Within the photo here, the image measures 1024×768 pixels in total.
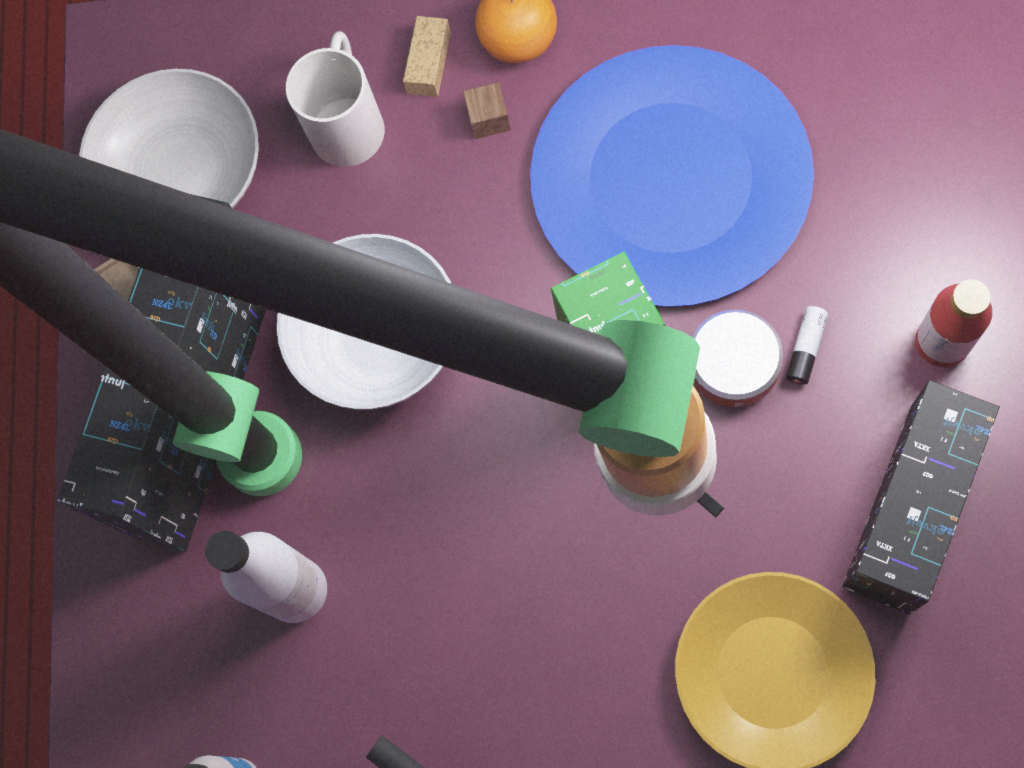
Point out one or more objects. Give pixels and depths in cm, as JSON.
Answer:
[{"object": "plate", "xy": [673, 172], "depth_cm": 140.9}, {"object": "can", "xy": [737, 358], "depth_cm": 132.2}]

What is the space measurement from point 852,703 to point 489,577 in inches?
13.17

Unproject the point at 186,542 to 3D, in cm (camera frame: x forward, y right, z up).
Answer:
(135.0, -30.0, -14.6)

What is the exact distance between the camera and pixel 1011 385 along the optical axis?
4.356 ft

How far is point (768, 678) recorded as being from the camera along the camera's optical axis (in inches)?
50.17

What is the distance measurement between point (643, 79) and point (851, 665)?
0.589 metres

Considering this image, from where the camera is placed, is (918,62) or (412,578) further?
(918,62)

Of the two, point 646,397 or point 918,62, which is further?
point 918,62

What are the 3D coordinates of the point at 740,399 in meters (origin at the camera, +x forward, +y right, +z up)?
(1.316, 0.205, -0.014)

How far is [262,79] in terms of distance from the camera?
148.1cm

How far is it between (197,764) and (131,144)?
630 millimetres

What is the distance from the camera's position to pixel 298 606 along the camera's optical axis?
126.8cm

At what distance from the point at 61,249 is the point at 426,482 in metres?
0.551

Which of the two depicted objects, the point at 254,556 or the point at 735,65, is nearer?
the point at 254,556

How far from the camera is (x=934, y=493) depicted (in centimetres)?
121.6

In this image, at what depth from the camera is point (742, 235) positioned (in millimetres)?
1381

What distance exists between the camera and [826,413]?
133.6 cm

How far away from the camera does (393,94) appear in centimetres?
146.3
